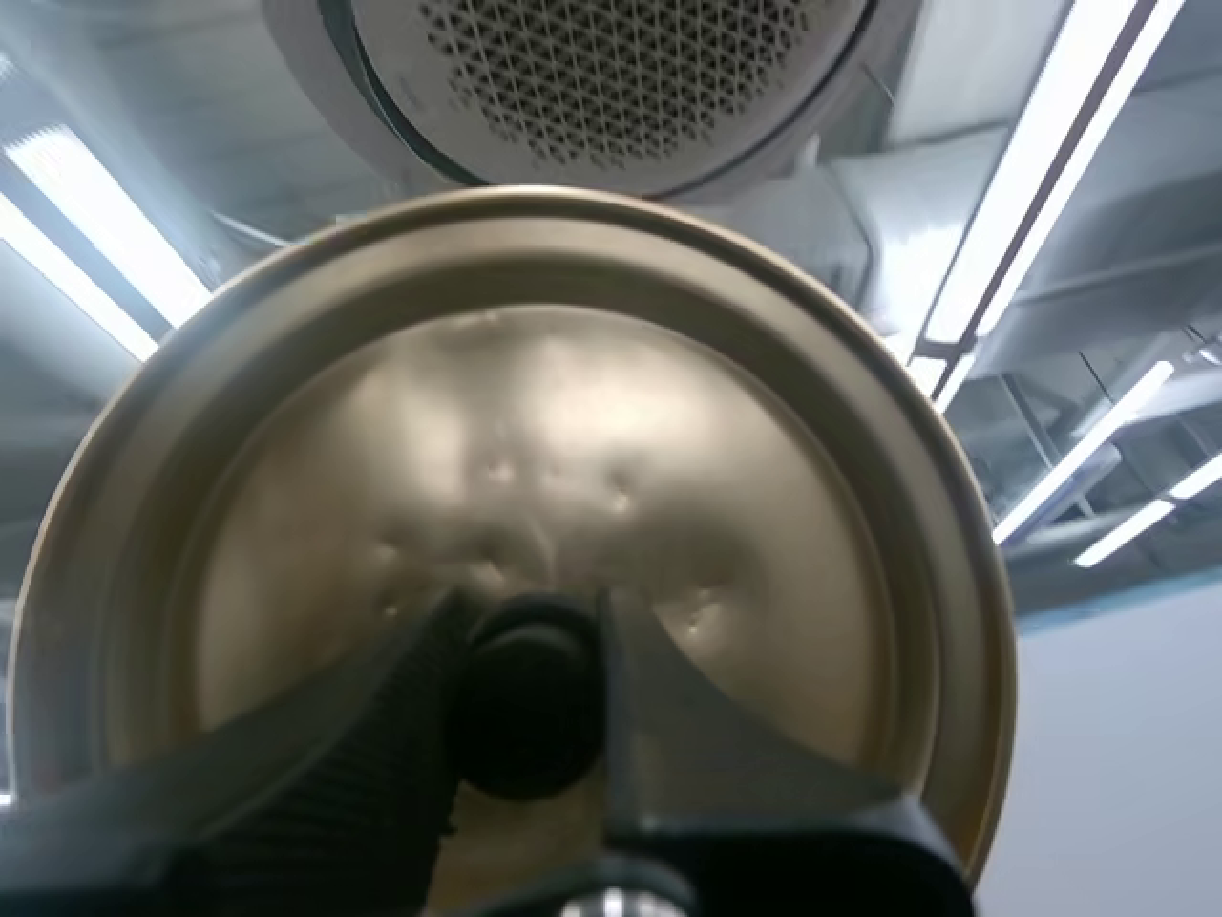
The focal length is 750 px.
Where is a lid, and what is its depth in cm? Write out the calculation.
Position in the image: (510, 390)
Endpoints: (70, 472), (993, 551)
Apparent size = sqrt((993 - 70)^2 + (551 - 472)^2) = 926 px
Actual size: about 17.5 cm
Distance from the camera = focal length * actual size / apparent size = 750 * 17.5 / 926 = 14.2 cm
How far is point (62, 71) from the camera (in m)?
1.584
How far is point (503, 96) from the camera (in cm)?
108.1
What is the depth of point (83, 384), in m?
2.304
